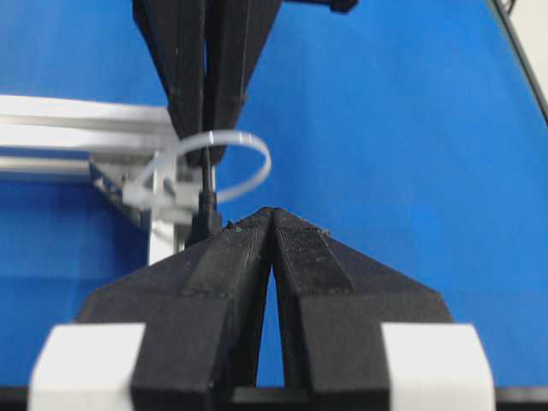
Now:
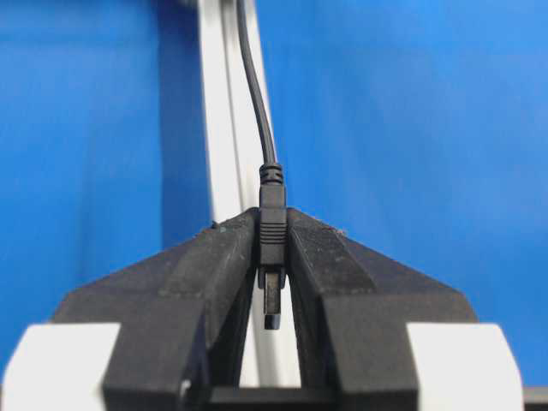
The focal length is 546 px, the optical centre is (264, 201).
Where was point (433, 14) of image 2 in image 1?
[438, 240]
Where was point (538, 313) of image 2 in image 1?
out of view
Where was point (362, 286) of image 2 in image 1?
on the gripper
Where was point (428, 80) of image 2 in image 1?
hidden
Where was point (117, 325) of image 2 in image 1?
on the gripper
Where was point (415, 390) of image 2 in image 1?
on the gripper
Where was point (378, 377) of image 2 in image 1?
on the gripper
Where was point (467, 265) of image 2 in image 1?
out of view
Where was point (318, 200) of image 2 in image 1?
out of view
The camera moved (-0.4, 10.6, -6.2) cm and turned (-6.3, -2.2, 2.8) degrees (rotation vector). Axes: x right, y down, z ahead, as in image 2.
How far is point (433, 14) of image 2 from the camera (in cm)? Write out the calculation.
In image 1: (438, 240)
Lens distortion: small
Without the rotation = (438, 240) rotated by (6.3, 2.2, -2.8) degrees = (461, 171)
Parallax in y = 171 - 14 = 157 px
Pixels from centre = 171 - 201 = -30 px
Depth = (focal length * move down - pixels from centre * move ahead) / parallax = (546 * 10.6 - (-30) * (-6.2)) / 157 = (5787.6 - 186) / 157 = 5601.6 / 157 = 35.7 cm
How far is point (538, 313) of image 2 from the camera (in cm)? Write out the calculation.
In image 1: out of view, so can't triangulate
Estimated depth ~ 23.5 cm
